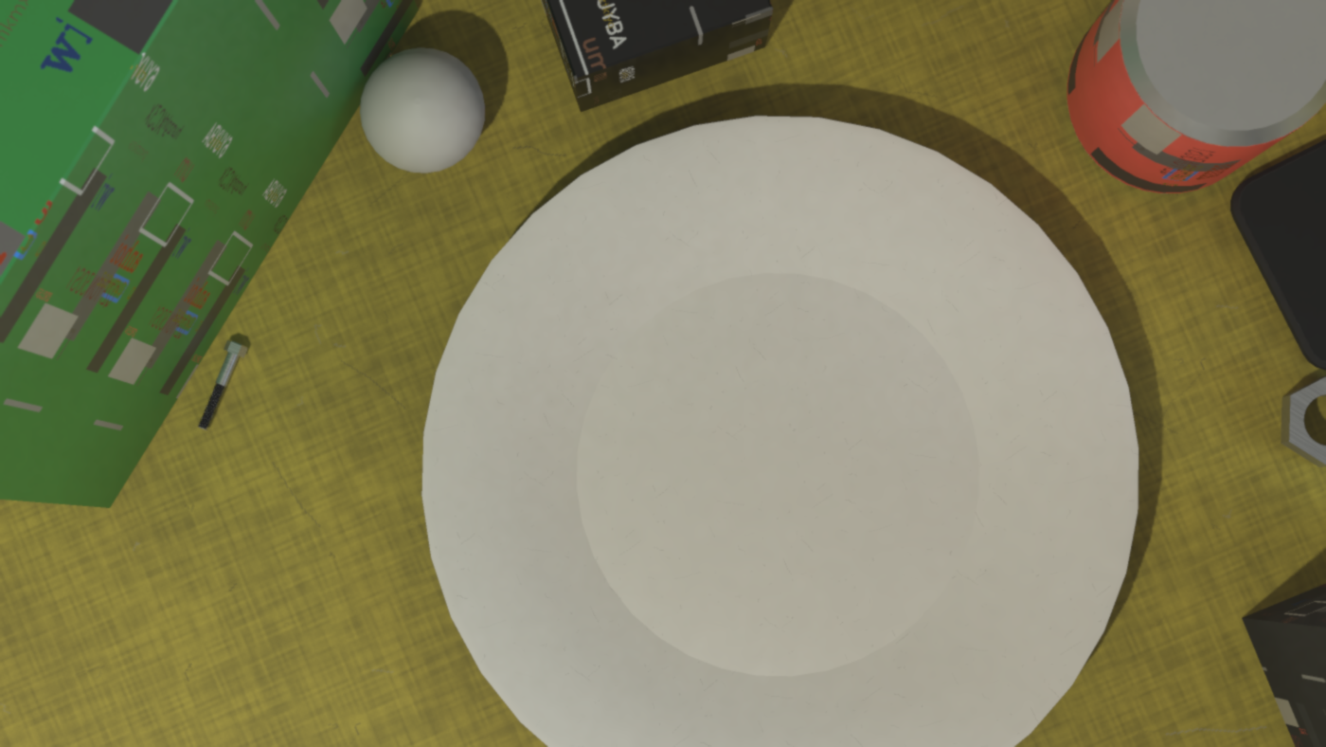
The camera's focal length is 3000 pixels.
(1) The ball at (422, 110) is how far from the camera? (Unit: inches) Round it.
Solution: 37
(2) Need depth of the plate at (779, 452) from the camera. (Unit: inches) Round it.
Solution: 38
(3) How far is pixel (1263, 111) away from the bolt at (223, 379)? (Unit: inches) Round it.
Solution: 13
